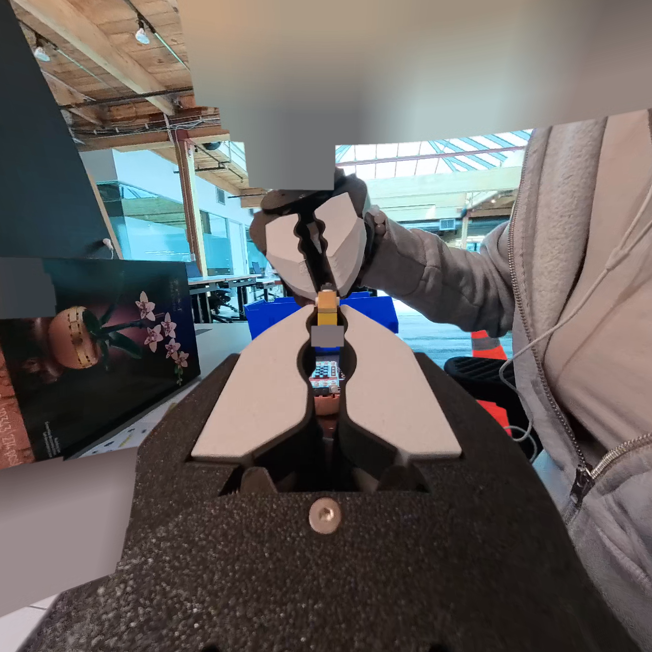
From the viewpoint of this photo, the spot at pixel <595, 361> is 7 inches away.
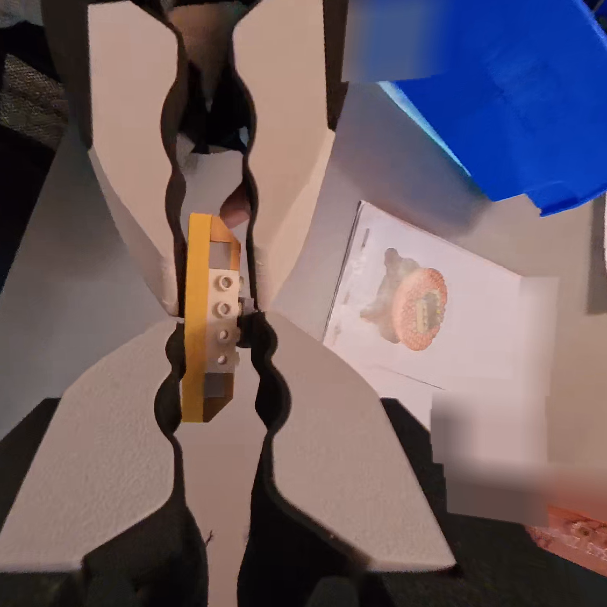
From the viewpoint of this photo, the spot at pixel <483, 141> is 12 inches away.
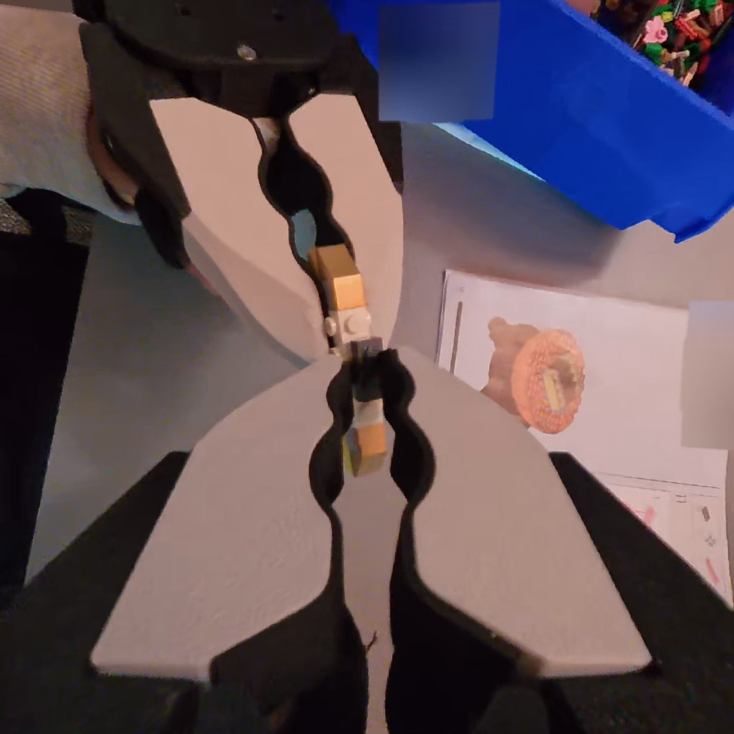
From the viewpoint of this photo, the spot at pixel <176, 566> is 3 inches away.
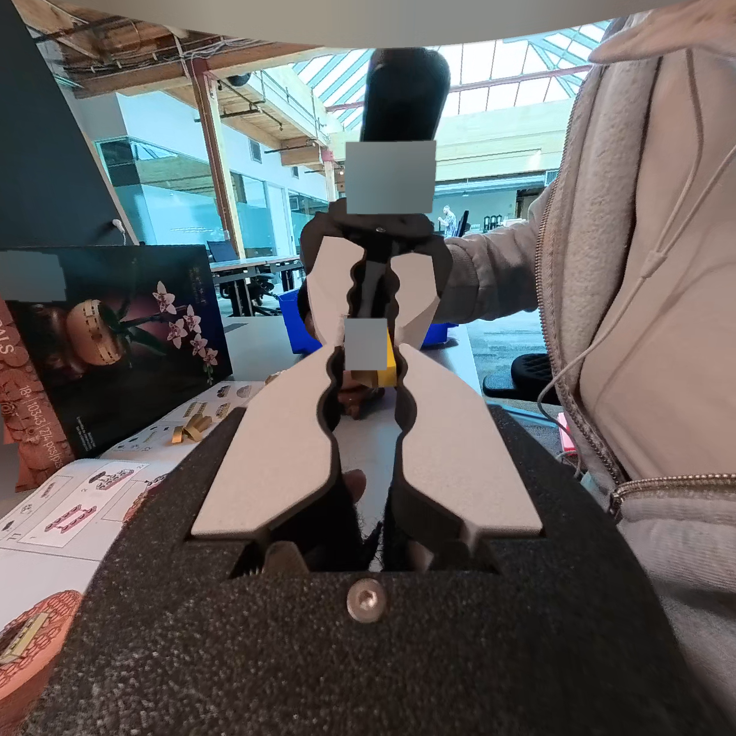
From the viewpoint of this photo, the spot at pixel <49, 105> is 17 inches away.
